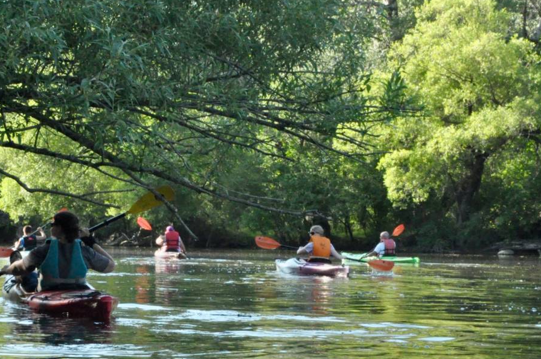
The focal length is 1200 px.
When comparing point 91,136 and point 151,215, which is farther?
point 151,215

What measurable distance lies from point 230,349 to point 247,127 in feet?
11.0

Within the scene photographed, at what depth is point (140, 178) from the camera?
356 inches

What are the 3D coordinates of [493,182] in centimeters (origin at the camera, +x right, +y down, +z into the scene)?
(863, 12, 4718)

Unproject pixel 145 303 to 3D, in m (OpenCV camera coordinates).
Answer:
(-1.83, 1.82, 17.51)

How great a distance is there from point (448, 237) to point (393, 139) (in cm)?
566

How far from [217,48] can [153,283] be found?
1361cm

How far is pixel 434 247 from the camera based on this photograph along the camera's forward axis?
46.3 m

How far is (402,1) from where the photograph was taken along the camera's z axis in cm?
4634

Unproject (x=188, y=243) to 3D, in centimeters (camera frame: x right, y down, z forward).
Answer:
(-361, 283, 5303)

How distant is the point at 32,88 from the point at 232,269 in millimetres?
21791

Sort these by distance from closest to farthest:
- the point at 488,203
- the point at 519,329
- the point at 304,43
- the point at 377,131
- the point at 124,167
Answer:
the point at 124,167
the point at 304,43
the point at 519,329
the point at 377,131
the point at 488,203

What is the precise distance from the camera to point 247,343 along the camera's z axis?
1231 cm

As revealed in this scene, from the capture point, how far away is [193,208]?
50.5 metres

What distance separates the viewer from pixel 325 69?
1025 cm

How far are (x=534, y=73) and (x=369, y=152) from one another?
1271 inches

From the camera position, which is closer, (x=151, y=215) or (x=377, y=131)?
(x=377, y=131)

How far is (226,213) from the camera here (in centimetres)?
5038

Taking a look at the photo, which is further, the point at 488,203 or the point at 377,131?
the point at 488,203

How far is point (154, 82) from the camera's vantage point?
8.57 m

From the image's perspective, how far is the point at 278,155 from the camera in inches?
348

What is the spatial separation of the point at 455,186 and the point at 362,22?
35.7 metres

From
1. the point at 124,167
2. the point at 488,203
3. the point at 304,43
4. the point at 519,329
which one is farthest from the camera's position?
the point at 488,203
